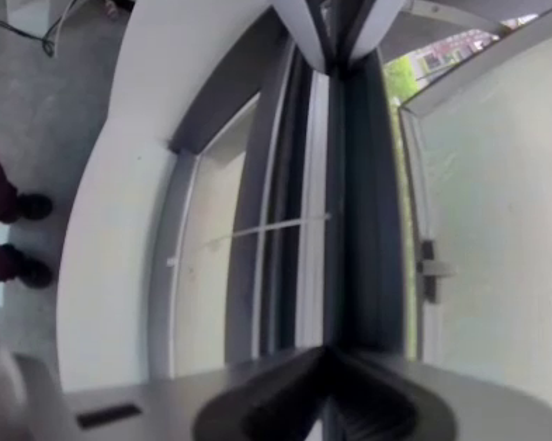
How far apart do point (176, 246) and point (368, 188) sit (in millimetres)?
742

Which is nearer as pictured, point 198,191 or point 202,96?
point 202,96

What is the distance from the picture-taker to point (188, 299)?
0.72 meters

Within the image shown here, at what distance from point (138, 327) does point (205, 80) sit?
772mm

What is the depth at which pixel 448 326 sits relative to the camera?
26.1 centimetres

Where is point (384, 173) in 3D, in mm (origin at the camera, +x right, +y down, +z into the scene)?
(65, -30, 117)

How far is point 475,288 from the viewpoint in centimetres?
23.6

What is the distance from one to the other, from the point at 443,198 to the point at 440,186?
0.096 ft

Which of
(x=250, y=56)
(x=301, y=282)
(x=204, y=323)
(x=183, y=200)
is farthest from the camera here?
(x=183, y=200)

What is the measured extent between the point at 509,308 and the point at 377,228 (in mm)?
311

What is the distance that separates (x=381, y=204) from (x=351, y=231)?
2.4 cm

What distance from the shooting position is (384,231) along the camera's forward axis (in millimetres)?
109

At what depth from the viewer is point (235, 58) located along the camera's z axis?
0.45m

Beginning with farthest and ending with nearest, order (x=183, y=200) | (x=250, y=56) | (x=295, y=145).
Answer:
(x=183, y=200) → (x=250, y=56) → (x=295, y=145)

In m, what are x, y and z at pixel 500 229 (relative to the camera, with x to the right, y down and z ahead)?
(0.347, 0.005, 0.216)

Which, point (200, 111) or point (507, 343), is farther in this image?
point (200, 111)

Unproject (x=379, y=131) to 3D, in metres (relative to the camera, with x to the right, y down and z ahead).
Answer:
(0.066, -0.061, 0.125)

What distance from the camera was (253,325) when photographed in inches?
5.75

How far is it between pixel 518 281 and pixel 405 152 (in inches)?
13.28

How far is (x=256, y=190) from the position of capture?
0.630ft

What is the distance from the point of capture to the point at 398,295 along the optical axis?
96mm

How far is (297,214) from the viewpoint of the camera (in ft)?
0.54

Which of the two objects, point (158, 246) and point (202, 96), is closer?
point (202, 96)
